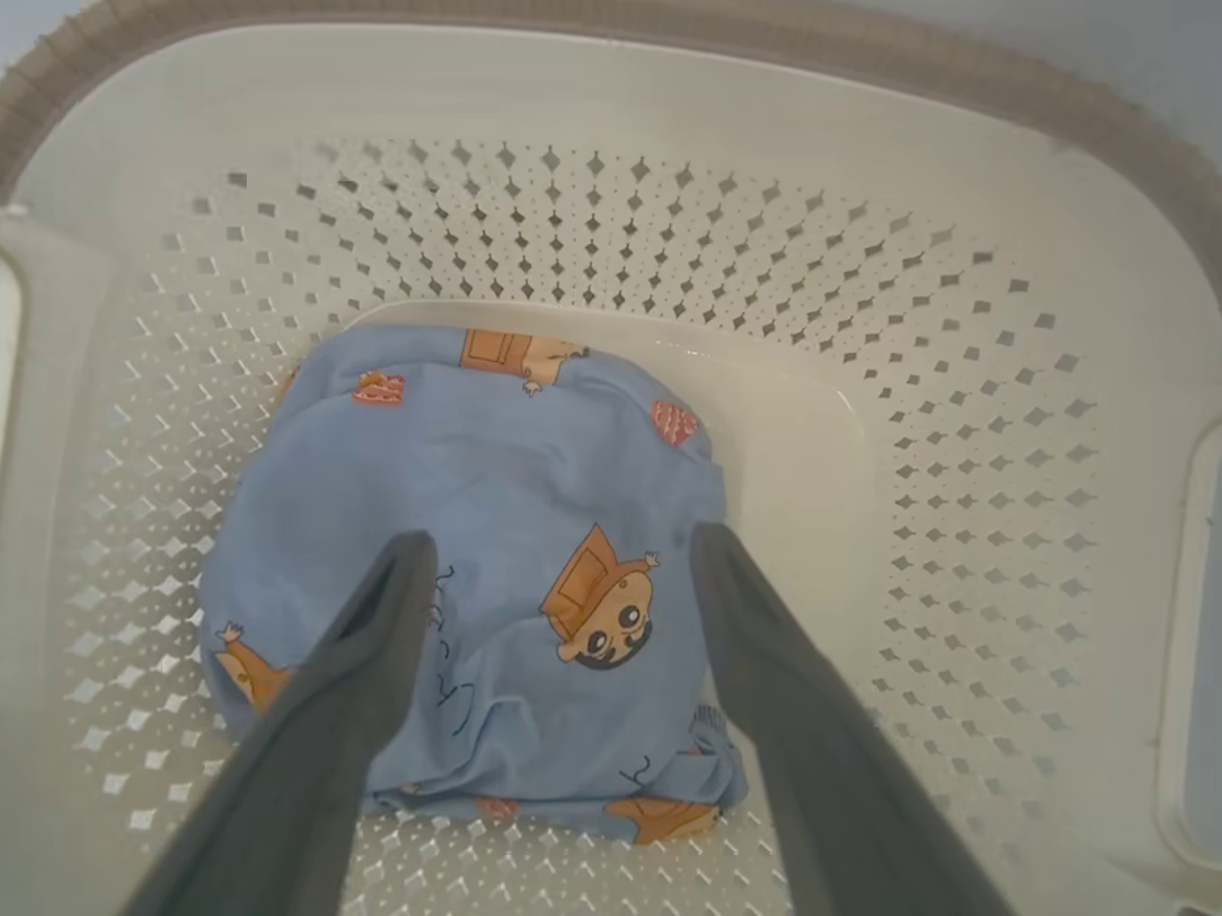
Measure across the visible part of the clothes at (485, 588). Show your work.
Physical size ≈ 15.1 cm
Opposite edges: (456, 818), (518, 333)
Size in pixels = sqrt((518 - 456)^2 + (818 - 333)^2) = 489 px
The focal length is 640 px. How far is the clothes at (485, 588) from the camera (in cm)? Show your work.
Distance from the camera = focal length * physical size / size in pixels = 640 * 15.1 / 489 = 19.8 cm
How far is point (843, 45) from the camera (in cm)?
12.1
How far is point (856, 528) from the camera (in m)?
0.23
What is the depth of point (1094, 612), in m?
0.15
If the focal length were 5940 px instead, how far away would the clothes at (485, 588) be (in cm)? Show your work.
Distance from the camera = focal length * physical size / size in pixels = 5940 * 15.1 / 489 = 183.4 cm
